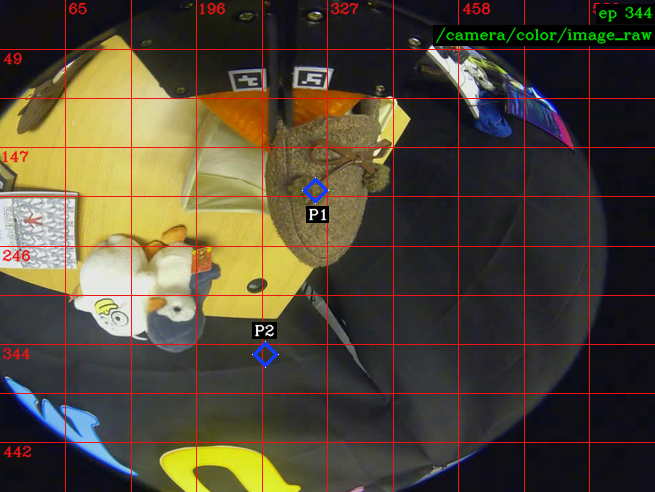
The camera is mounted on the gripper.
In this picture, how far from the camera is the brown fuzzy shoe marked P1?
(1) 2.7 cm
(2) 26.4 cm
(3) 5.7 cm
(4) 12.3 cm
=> 4
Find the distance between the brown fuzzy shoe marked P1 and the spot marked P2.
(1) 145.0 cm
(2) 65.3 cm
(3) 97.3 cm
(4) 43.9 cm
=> 2
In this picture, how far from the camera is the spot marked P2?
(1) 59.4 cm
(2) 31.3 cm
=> 1
